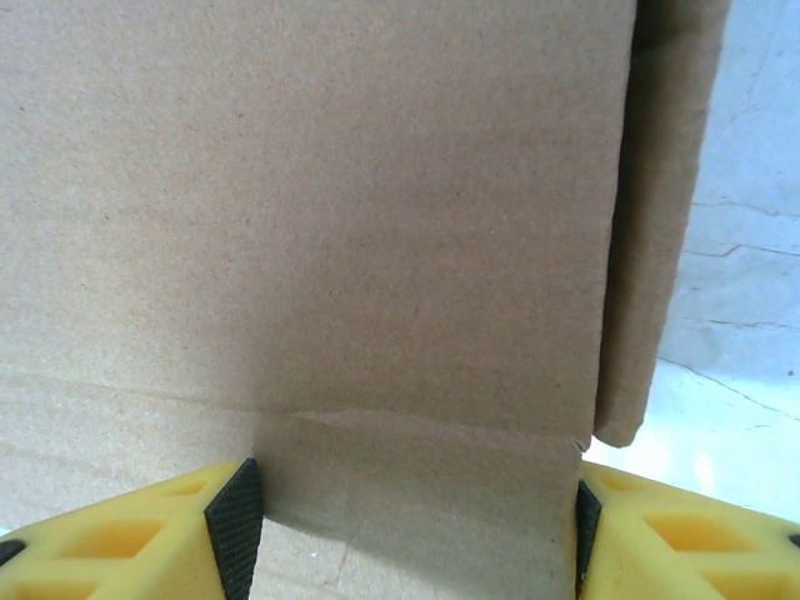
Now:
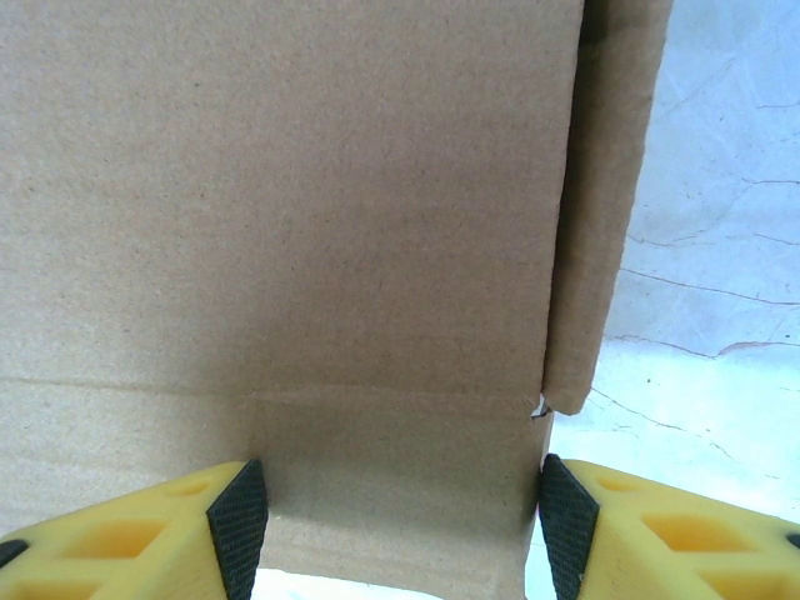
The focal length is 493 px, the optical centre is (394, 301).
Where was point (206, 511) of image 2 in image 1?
on the gripper
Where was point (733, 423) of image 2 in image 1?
out of view
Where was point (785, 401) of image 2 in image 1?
out of view
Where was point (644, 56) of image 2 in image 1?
moved
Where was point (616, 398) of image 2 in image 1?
[749, 393]
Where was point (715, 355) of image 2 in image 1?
out of view
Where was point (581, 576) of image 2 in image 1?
on the gripper
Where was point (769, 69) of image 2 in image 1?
out of view
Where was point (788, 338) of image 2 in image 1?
out of view
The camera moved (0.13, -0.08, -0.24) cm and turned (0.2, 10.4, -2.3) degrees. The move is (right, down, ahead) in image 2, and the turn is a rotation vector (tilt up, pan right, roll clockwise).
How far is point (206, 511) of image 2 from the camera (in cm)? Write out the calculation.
Match in image 1: it moves with the camera, so can't triangulate
Estimated depth ≈ 7.0 cm
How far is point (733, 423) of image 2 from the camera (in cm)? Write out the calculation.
Match in image 1: out of view, so can't triangulate
Estimated depth ≈ 12.3 cm
